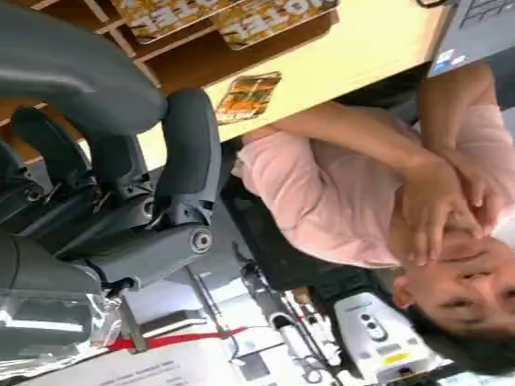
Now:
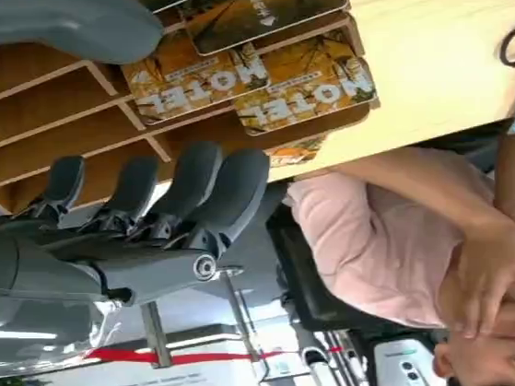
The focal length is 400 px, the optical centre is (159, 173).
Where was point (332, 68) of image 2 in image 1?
out of view
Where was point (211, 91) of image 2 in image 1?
[197, 8]
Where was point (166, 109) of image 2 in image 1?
[158, 27]
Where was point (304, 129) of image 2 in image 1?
[281, 41]
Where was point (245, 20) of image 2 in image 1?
out of view
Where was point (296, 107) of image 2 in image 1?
[271, 20]
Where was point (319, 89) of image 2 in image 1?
[289, 3]
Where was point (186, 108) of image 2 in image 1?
[177, 24]
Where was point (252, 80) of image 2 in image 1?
out of view
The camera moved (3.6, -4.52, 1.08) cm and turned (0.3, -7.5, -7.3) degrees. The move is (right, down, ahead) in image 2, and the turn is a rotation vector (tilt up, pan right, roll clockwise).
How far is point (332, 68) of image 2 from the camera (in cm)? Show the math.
Same point in image 1: out of view, so can't triangulate
Depth by eye ≈ 23.0 cm
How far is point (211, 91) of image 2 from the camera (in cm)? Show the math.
Same point in image 1: (197, 8)
Lens distortion: small
Corrected for the turn = (197, 8) rotated by (-0.3, 7.5, 7.3) degrees = (272, 16)
Disparity in y = 16 - 91 = -75 px
Pixels from centre = 16 - 173 = -157 px
Depth = (focal length * move down - pixels from centre * move ahead) / disparity = (400 * (-4.52) - (-157) * 1.08) / (-75) = (-1808 - (-169.56)) / (-75) = -1638.44 / (-75) = 21.8 cm
